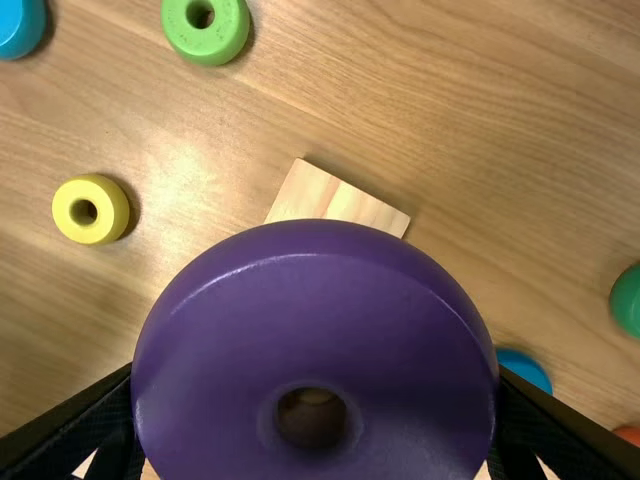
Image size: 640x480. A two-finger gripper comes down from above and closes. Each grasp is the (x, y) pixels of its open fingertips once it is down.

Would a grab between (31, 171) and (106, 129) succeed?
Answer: No

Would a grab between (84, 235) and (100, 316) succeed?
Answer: No

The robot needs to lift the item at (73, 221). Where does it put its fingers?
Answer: [[85, 160], [112, 256]]

